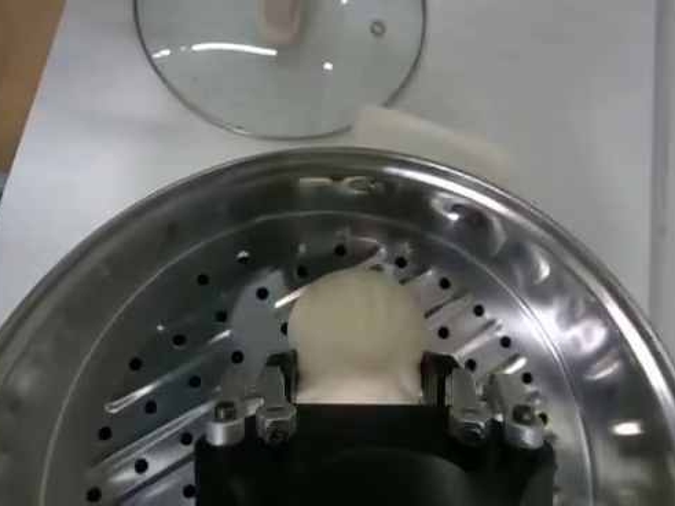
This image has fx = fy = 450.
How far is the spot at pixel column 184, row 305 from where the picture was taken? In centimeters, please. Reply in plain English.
The picture puts the spot at pixel column 184, row 305 at a depth of 24.3 cm.
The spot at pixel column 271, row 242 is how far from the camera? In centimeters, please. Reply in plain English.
In this image, the depth of the spot at pixel column 271, row 242 is roughly 25.4 cm.
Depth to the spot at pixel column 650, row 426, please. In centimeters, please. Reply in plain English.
As far as I can tell, the spot at pixel column 650, row 426 is 18.7 cm from the camera.
